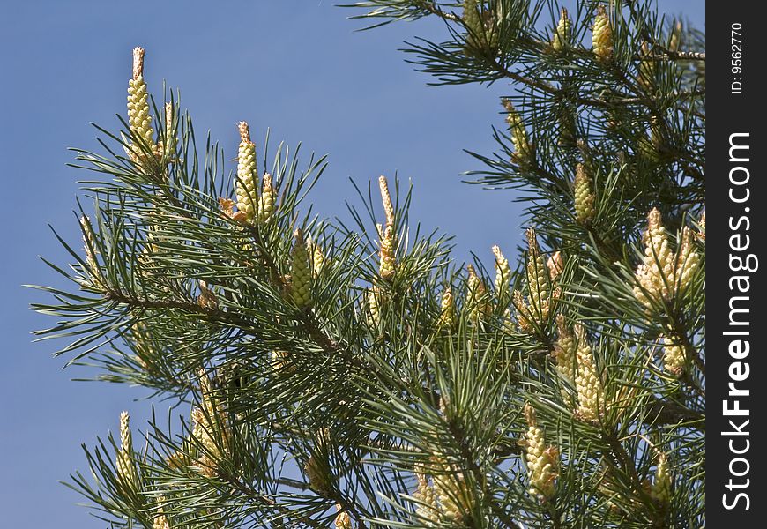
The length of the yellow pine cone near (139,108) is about 48 mm.
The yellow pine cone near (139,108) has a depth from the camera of 583 mm.
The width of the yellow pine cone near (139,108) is 9 mm.
